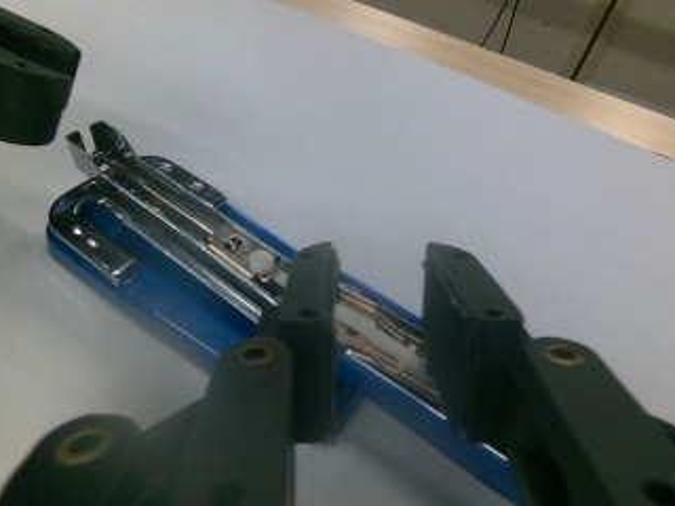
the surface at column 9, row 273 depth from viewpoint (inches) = 6.5
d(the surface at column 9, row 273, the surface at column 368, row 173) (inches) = 6.0
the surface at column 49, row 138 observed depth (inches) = 5.4
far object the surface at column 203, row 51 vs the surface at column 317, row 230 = surface at column 203, row 51
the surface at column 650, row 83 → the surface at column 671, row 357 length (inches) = 52.0
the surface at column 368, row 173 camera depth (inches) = 8.8
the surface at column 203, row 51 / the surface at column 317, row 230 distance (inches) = 6.5
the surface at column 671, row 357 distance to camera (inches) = 6.8
